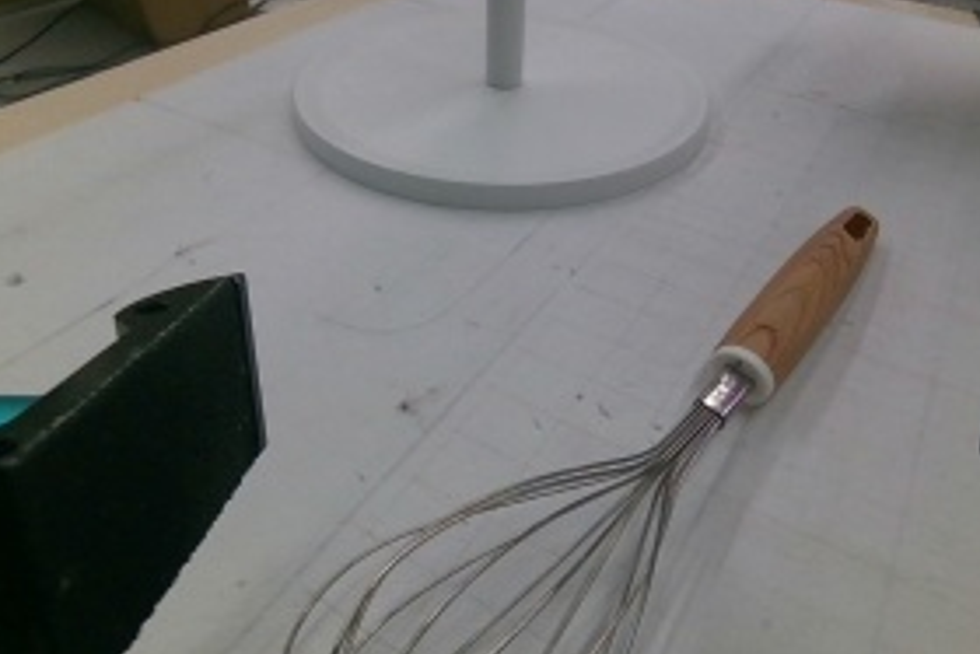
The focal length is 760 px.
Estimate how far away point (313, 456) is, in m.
0.211
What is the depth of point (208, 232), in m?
0.294
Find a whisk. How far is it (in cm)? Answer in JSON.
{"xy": [523, 610], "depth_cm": 17.9}
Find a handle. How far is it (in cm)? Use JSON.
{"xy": [785, 316], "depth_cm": 23.7}
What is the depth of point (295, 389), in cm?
23.1
